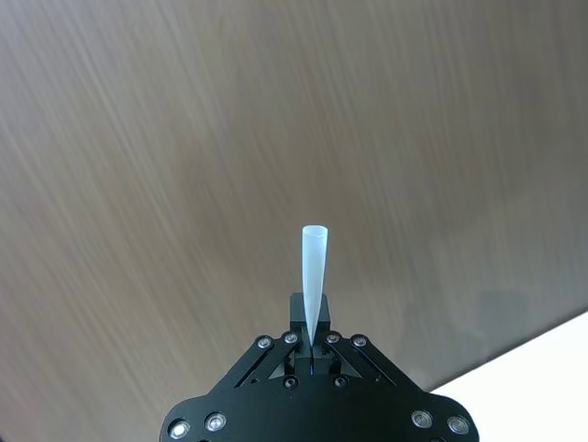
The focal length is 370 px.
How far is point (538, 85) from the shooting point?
0.397 metres

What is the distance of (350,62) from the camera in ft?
1.128

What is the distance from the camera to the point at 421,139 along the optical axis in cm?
38.4

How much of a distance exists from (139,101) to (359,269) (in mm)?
269

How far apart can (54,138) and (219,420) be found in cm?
27.9

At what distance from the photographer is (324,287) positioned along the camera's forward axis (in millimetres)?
392

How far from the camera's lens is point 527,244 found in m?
0.451

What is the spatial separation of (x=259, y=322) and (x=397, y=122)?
24.8cm

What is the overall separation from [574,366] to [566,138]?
264mm

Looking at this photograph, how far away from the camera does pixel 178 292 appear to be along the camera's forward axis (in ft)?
1.152

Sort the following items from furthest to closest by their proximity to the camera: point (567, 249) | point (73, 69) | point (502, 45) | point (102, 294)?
1. point (567, 249)
2. point (502, 45)
3. point (102, 294)
4. point (73, 69)

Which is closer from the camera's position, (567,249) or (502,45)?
(502,45)

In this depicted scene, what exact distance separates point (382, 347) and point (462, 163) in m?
0.227

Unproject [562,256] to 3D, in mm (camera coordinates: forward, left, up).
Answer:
(471, -348, -46)

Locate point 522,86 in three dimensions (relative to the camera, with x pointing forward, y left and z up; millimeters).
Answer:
(394, -247, 145)

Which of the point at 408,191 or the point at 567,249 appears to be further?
the point at 567,249

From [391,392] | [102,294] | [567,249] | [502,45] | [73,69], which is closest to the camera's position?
[391,392]

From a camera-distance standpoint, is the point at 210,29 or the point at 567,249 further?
the point at 567,249

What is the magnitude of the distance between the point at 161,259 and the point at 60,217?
90mm

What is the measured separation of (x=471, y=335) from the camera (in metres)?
0.461

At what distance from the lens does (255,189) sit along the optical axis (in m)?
0.350

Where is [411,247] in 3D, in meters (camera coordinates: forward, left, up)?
(0.410, -0.131, -0.029)

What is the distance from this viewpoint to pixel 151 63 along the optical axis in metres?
0.301
